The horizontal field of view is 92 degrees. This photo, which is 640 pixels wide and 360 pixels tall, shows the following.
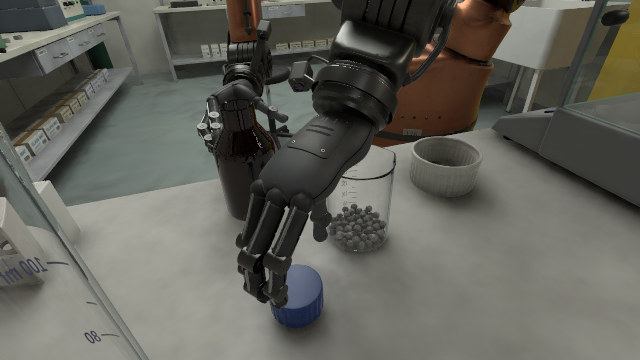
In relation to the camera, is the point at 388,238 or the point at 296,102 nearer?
the point at 388,238

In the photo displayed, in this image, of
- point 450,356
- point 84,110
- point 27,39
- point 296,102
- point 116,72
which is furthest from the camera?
point 116,72

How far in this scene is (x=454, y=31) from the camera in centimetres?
70.7

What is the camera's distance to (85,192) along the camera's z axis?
1.921 meters

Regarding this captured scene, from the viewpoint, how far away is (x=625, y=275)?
29.3 cm

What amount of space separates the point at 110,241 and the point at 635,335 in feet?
1.670

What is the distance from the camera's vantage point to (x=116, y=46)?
4.116 meters

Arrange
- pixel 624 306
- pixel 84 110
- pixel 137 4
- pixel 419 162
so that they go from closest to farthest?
pixel 624 306, pixel 419 162, pixel 84 110, pixel 137 4

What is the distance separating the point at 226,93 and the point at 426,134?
1.676ft

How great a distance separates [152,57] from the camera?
430.2cm

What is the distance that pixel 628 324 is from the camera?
253mm

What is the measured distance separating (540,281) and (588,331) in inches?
1.97

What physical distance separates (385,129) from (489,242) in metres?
0.495

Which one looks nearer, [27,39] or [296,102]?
[27,39]

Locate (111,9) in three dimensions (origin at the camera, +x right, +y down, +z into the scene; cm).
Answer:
(-263.3, -215.3, 390.3)

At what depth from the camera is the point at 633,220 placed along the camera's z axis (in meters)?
0.355

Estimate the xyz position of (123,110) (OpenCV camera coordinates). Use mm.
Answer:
(-2001, -708, 3148)

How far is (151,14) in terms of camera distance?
13.288 ft

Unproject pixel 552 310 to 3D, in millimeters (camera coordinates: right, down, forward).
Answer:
(200, 112, 266)

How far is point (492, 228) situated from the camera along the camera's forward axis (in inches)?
13.88

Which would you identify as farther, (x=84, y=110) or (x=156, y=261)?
(x=84, y=110)

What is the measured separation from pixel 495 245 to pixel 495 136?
0.941ft

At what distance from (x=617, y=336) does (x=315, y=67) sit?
4.438 metres
